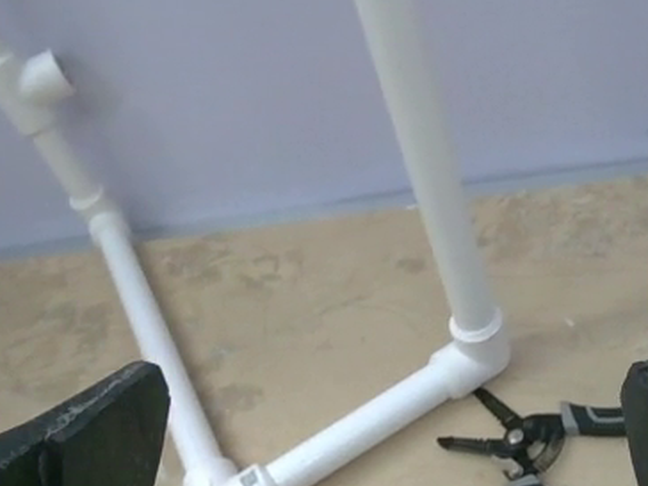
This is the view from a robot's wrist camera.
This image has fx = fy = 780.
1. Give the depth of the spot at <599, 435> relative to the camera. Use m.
0.431 m.
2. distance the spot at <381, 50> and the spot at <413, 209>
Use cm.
30.0 cm.
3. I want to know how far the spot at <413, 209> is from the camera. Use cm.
63.6 cm.
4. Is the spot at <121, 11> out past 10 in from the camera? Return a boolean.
True
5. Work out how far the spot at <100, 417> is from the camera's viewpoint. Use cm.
12.0 cm.
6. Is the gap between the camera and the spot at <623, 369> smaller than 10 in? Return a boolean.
False
